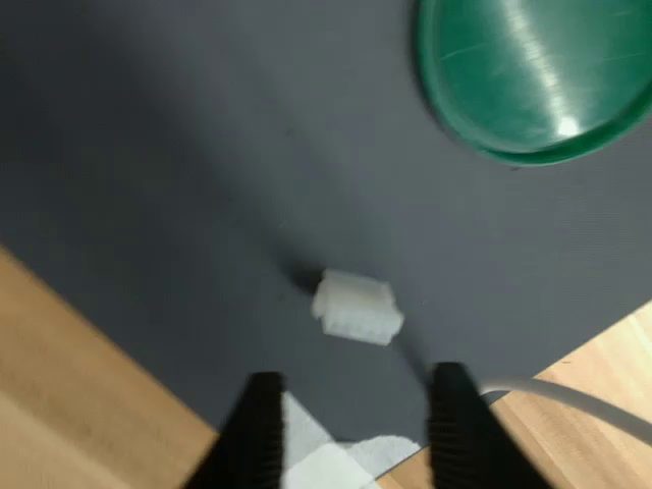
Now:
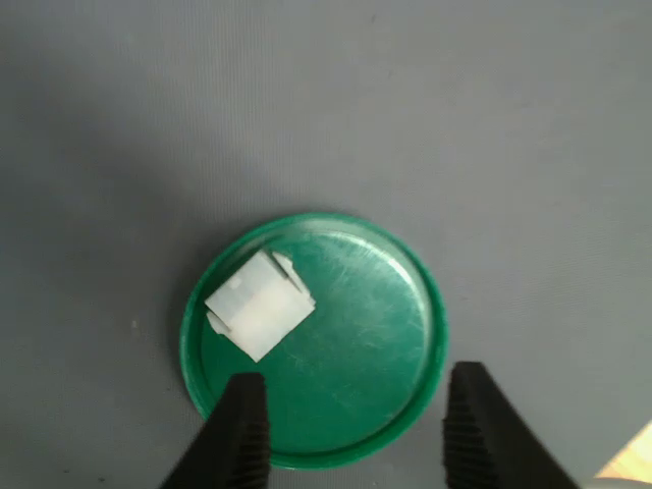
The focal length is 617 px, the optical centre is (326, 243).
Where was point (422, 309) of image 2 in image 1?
out of view
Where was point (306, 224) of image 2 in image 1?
out of view
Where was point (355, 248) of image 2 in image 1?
out of view
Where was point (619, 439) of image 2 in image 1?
out of view
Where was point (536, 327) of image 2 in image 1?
out of view
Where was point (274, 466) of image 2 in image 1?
[472, 154]
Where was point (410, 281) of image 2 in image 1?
out of view
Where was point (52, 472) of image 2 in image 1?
[243, 115]
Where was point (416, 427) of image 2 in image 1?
[612, 148]
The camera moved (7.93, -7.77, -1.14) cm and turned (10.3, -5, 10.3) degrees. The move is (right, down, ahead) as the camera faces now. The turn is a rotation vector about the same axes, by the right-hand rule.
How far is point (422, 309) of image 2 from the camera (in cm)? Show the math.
Match in image 1: out of view, so can't triangulate
Estimated depth ≈ 20.3 cm
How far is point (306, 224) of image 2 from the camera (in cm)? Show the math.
Match in image 1: out of view, so can't triangulate
Estimated depth ≈ 19.2 cm
